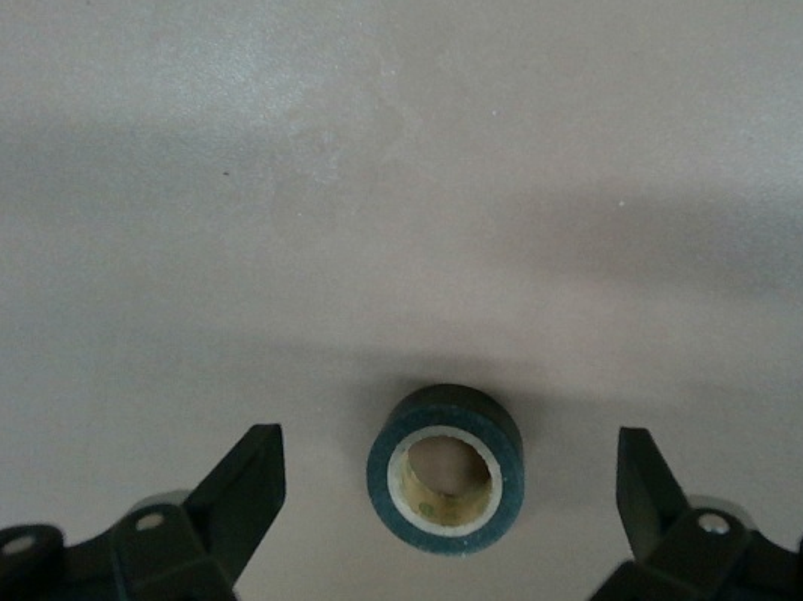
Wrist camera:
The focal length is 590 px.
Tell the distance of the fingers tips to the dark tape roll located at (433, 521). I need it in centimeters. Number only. 4.4
